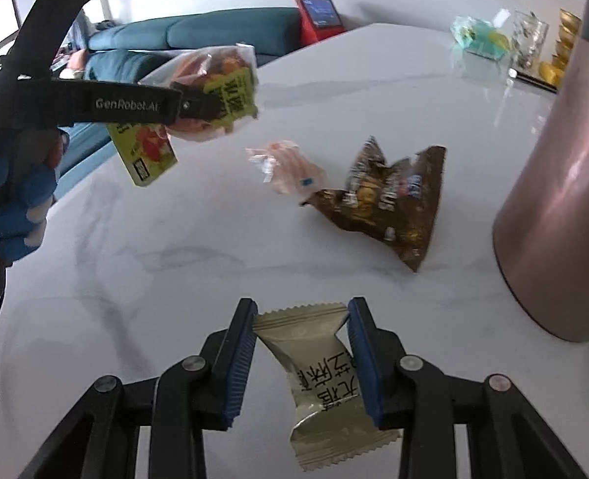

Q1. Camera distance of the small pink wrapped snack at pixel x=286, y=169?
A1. 9.1 inches, roughly.

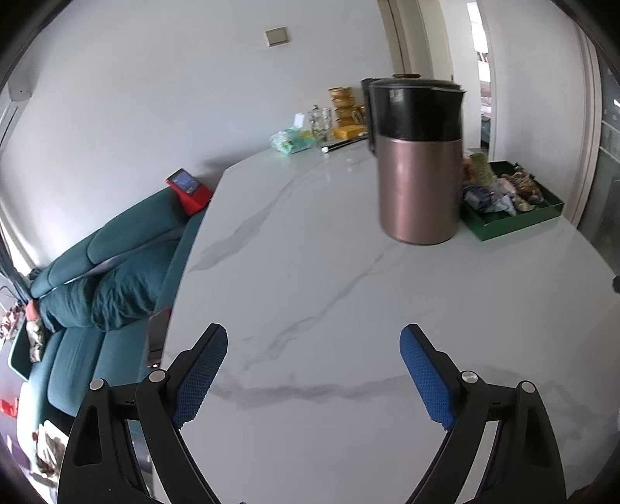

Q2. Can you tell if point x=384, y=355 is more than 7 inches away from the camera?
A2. Yes

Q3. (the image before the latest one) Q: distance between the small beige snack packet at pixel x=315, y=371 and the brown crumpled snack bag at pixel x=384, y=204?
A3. They're about 4.7 inches apart.

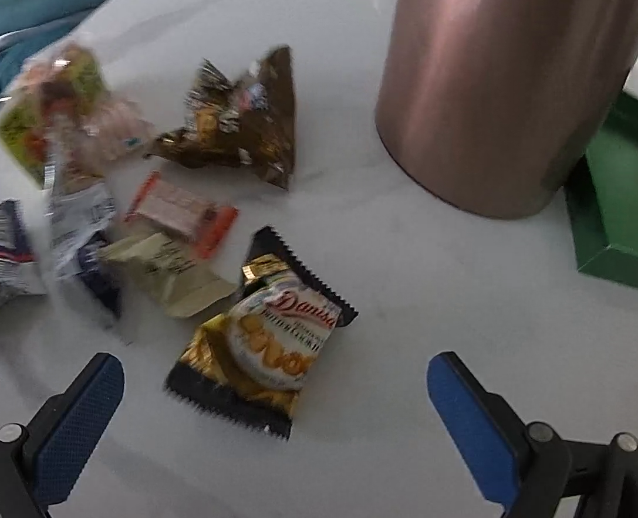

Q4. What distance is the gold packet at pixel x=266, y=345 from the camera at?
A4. Depth: 5.4 inches.

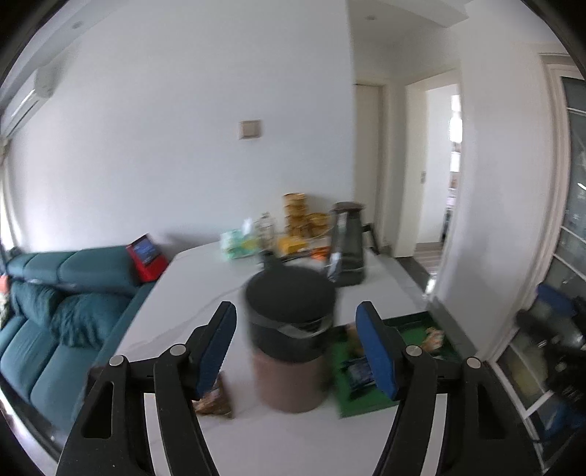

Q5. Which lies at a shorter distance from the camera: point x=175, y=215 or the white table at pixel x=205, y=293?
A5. The white table at pixel x=205, y=293, by the look of it.

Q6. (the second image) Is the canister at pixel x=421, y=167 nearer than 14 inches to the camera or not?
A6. Yes

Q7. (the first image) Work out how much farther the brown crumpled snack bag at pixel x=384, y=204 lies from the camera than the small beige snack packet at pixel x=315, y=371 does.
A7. Something like 3.3 inches.

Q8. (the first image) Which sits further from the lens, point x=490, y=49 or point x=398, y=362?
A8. My answer is point x=490, y=49.

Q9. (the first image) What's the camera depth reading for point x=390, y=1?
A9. About 27.8 inches from the camera.

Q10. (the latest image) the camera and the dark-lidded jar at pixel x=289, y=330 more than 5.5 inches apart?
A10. Yes

